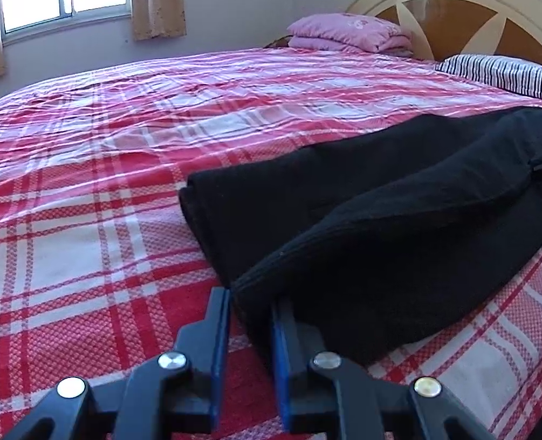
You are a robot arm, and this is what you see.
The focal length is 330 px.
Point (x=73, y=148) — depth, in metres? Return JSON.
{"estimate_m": 0.276}
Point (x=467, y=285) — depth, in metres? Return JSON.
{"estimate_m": 0.153}
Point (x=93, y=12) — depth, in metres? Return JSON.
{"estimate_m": 1.654}
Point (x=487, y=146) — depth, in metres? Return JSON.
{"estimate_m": 0.238}
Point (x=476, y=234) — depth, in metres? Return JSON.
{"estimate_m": 0.174}
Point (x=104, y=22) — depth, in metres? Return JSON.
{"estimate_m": 1.709}
